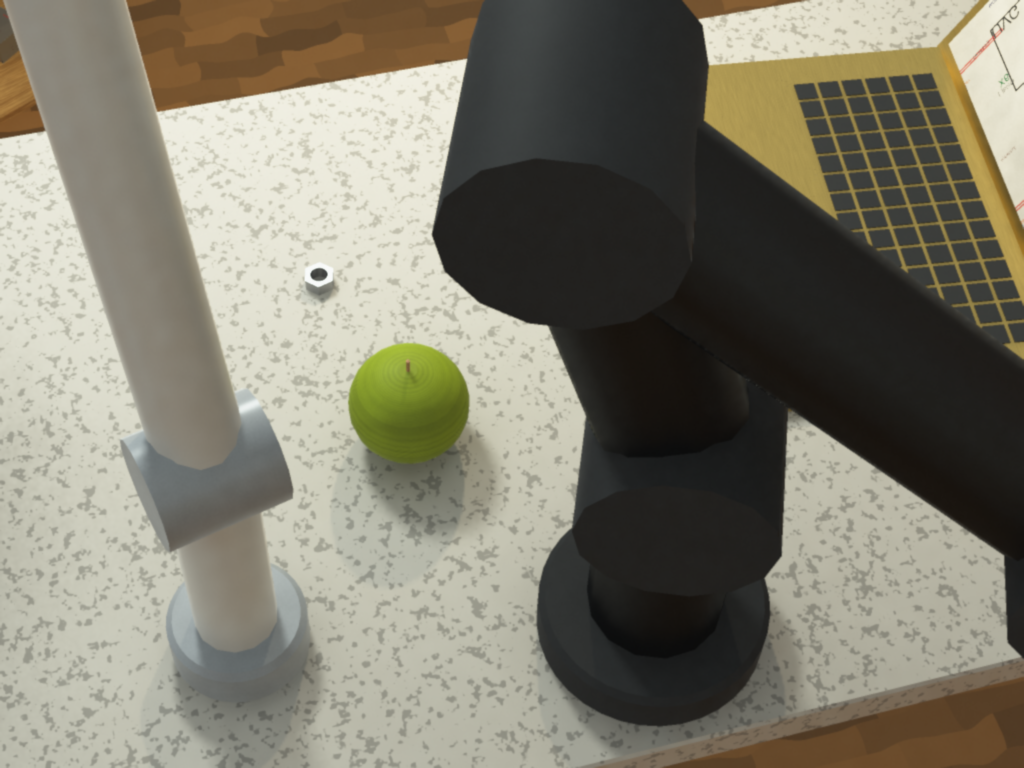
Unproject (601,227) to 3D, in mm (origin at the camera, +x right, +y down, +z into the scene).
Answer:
(37, -64, 723)

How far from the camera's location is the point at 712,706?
3.486 ft

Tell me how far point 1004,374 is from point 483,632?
0.405m

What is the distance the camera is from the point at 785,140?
4.393 feet

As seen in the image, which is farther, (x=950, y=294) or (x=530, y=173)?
(x=950, y=294)

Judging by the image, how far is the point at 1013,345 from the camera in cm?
123.2

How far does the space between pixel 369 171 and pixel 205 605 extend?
430 millimetres

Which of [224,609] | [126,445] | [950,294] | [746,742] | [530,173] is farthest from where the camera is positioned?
[950,294]

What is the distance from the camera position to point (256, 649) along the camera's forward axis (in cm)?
105.2

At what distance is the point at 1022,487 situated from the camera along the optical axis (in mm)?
831

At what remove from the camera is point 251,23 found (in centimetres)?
252.3

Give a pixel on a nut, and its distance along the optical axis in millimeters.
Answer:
(319, 272), 1260 millimeters

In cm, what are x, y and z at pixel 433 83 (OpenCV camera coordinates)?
(-6.1, -23.4, 137.9)

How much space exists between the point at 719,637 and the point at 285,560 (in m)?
0.279

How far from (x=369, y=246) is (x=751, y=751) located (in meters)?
0.867

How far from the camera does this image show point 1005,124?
1.320 m

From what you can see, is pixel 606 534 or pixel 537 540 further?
pixel 537 540

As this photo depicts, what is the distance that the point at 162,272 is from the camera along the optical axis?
82.8 cm
